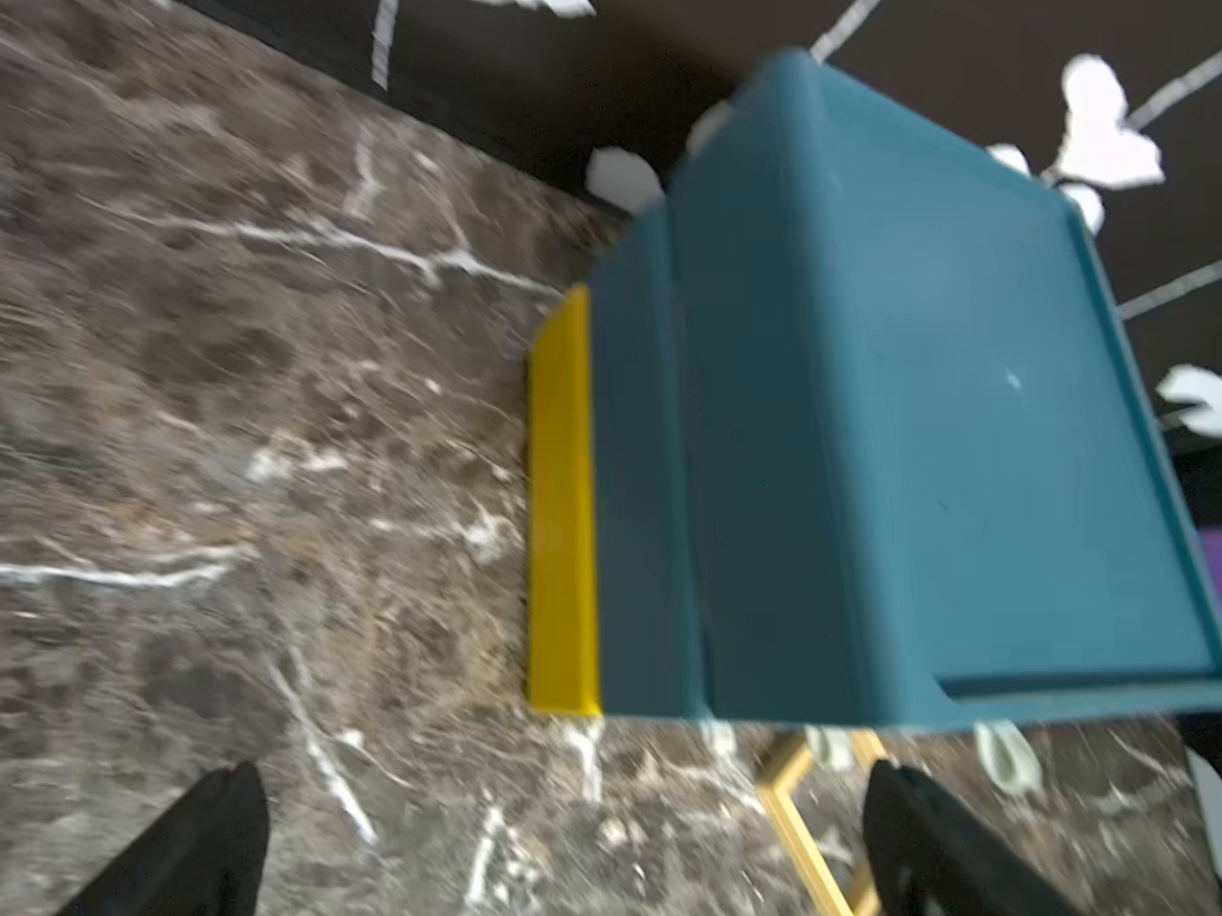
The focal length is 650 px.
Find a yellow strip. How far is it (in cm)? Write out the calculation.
Location: (565, 611)
Edge pixels: (555, 314), (565, 713)
Span in pixels = sqrt((565 - 555)^2 + (713 - 314)^2) = 399 px
True span ≈ 19.1 cm
Depth = focal length * true span / span in pixels = 650 * 19.1 / 399 = 31.1 cm
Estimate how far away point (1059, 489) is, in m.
0.214
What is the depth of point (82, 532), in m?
0.274
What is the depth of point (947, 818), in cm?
7.9
